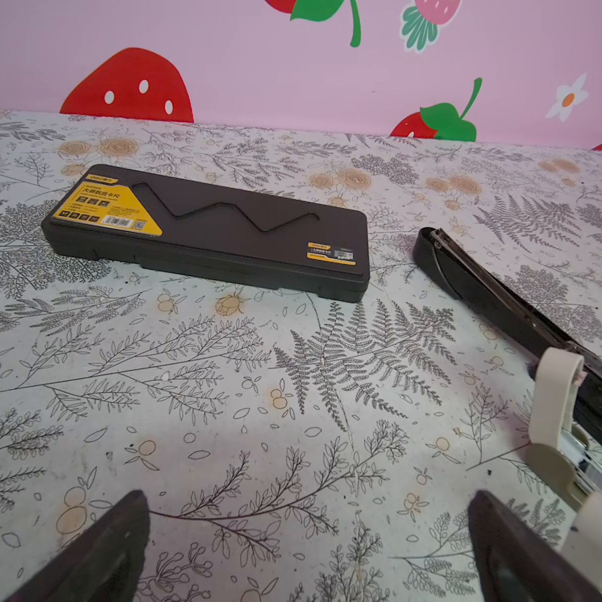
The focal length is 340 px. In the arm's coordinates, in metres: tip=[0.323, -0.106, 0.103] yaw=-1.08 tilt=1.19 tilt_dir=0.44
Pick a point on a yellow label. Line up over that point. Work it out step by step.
Yellow label: at (107, 209)
Going straight down, the gripper lands at: (284, 563)
Error right in the picture ~ -0.150 m
Error up in the picture ~ 0.209 m
Picture right, in the arm's axes = (cos(yaw), sin(yaw)) = (cos(-1.08), sin(-1.08)) = (0.471, -0.882)
Picture up, in the arm's axes = (-sin(yaw), cos(yaw)) = (0.882, 0.471)
Move = error right * picture right + error up * picture up = -0.150 * (0.471, -0.882) + 0.209 * (0.882, 0.471) = (0.114, 0.231) m
New position = tip + move = (0.323, -0.106) + (0.114, 0.231) = (0.437, 0.125) m
Distance to move = sqrt(0.114**2 + 0.231**2) = 0.258 m
Lined up already (within 0.02 m)? 0.258 >= 0.02, so no
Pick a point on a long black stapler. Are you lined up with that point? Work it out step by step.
Long black stapler: at (521, 312)
Going straight down, the gripper lands at: (284, 563)
Error right in the picture ~ 0.176 m
Error up in the picture ~ 0.149 m
Picture right, in the arm's axes = (cos(yaw), sin(yaw)) = (cos(-1.08), sin(-1.08)) = (0.471, -0.882)
Picture up, in the arm's axes = (-sin(yaw), cos(yaw)) = (0.882, 0.471)
Move = error right * picture right + error up * picture up = 0.176 * (0.471, -0.882) + 0.149 * (0.882, 0.471) = (0.214, -0.085) m
New position = tip + move = (0.323, -0.106) + (0.214, -0.085) = (0.537, -0.191) m
Distance to move = sqrt(0.214**2 + (-0.085)**2) = 0.230 m
Lined up (within 0.02 m)? 0.230 >= 0.02, so no
